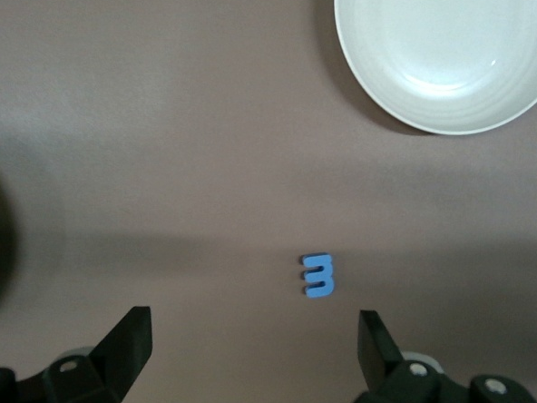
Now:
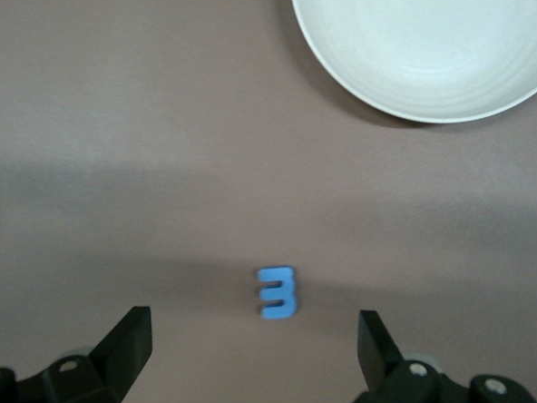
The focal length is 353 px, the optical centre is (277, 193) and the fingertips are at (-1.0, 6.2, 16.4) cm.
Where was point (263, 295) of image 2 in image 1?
[306, 278]
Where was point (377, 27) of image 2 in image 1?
[401, 49]
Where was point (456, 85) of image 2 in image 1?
[464, 99]
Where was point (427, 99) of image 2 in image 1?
[440, 111]
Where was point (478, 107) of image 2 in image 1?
[481, 120]
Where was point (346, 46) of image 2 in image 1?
[375, 66]
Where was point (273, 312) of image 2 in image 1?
[315, 292]
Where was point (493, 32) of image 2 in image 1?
[494, 54]
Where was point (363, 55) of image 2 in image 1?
[389, 73]
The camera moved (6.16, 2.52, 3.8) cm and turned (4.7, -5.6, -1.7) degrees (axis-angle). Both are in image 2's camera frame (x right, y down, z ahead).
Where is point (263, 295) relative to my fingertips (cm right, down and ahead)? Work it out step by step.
Same point in image 1: (306, 278)
Lens distortion: small
With the camera's turn undone = (306, 278) rotated by (-4.7, 5.6, 1.7) degrees = (339, 312)
Shift in x = 339 - 263 = 76 px
Pixels from centre = 339 - 277 = 62 px
Depth = (focal length * move right - pixels from centre * move ahead) / shift = (353 * 6.16 - 62 * 3.8) / 76 = (2174.48 - 235.6) / 76 = 1938.88 / 76 = 25.5 cm
Right of the camera = (x - centre x) * depth / focal length = (263 - 277) * 25.5 / 353 = -1.0 cm
Down from the camera = (y - centre y) * depth / focal length = (295 - 193) * 25.5 / 353 = 7.4 cm
From the fingertips = (right, down, depth) - fingertips = (-1.0, 7.4, 25.5) - (-1.0, 6.2, 16.4) = (0.0, 1.2, 9.1) cm
Between the fingers? no
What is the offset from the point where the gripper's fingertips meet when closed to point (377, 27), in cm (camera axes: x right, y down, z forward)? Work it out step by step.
Same point in image 1: (401, 49)
Lens distortion: small
With the camera's turn undone = (401, 49) rotated by (-4.7, 5.6, 1.7) degrees = (441, 81)
Shift in x = 441 - 377 = 64 px
Pixels from centre = 441 - 277 = 164 px
Depth = (focal length * move right - pixels from centre * move ahead) / shift = (353 * 6.16 - 164 * 3.8) / 64 = (2174.48 - 623.2) / 64 = 1551.28 / 64 = 24.2 cm
Right of the camera = (x - centre x) * depth / focal length = (377 - 277) * 24.2 / 353 = 6.9 cm
Down from the camera = (y - centre y) * depth / focal length = (27 - 193) * 24.2 / 353 = -11.4 cm
From the fingertips = (right, down, depth) - fingertips = (6.9, -11.4, 24.2) - (-1.0, 6.2, 16.4) = (7.9, -17.6, 7.8) cm
Between the fingers? no
